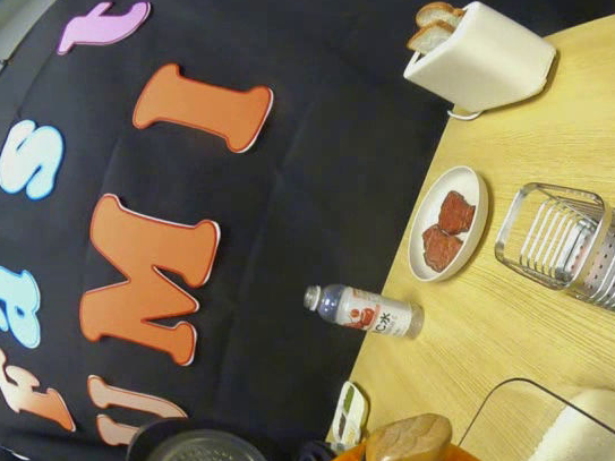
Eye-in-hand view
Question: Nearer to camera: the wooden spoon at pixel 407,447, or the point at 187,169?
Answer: The wooden spoon at pixel 407,447

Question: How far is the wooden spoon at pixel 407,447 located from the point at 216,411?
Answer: About 847 millimeters

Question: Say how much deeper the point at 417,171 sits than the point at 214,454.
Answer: About 351 millimeters

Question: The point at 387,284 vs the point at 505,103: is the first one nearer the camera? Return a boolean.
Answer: False

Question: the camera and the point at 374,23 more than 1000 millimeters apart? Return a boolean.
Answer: False

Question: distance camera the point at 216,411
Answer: About 783 millimeters

